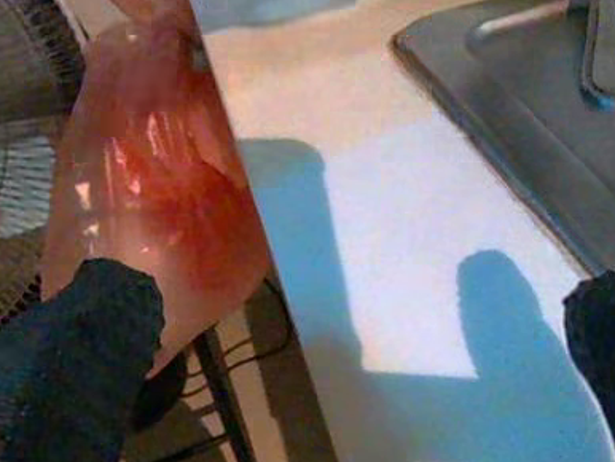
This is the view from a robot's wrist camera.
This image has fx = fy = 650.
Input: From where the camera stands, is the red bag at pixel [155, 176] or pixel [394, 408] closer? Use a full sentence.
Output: Depth-wise, of the red bag at pixel [155, 176] and pixel [394, 408], the nearer is pixel [394, 408].
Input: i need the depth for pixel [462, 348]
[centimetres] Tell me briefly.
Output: In camera coordinates, pixel [462, 348] has a depth of 14.1 cm.
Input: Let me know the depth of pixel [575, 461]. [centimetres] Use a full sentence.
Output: The distance from the camera to pixel [575, 461] comes out to 11.8 cm.
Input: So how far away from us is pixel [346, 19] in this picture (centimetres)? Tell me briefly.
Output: Measured from the camera, pixel [346, 19] is 26.5 cm away.
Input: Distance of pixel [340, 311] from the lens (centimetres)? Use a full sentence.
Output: From the viewpoint of this photo, pixel [340, 311] is 15.7 cm away.
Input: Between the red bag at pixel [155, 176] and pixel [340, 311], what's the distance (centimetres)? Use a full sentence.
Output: Measured point to point, the red bag at pixel [155, 176] and pixel [340, 311] are 34.5 cm apart.
